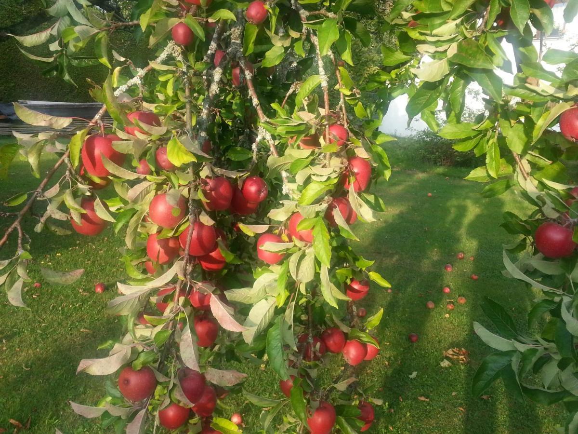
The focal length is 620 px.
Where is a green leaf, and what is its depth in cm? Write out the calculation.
Position in the image: (277, 349)
Endpoints: (277, 317), (281, 379)
Apparent size = √((281 − 277)² + (379 − 317)²) = 62 px
Physical size ≈ 9.3 cm
Depth = focal length × physical size / apparent size = 620 × 9.3 / 62 = 93.0 cm
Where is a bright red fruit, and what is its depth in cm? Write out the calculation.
Position in the image: (98, 152)
Endpoints: (87, 173), (113, 134)
Apparent size = √((113 − 87)² + (173 − 134)²) = 47 px
Physical size ≈ 7.0 cm
Depth = focal length × physical size / apparent size = 620 × 7.0 / 47 = 92.3 cm
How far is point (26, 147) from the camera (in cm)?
91.2
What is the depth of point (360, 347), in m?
1.198
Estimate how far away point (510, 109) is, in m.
1.021
